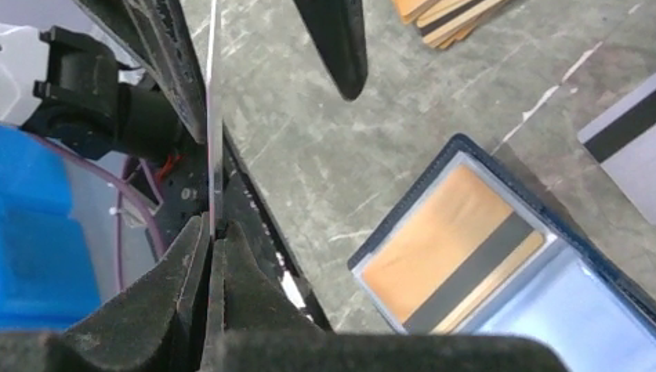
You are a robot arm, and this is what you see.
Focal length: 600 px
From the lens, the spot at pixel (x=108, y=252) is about 59.4 centimeters away.
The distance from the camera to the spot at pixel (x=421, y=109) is 37.2 centimeters.
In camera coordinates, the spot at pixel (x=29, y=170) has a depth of 64.7 centimeters.
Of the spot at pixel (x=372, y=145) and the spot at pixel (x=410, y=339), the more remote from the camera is the spot at pixel (x=372, y=145).
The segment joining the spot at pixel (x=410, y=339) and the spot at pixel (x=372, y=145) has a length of 36.0 centimeters.
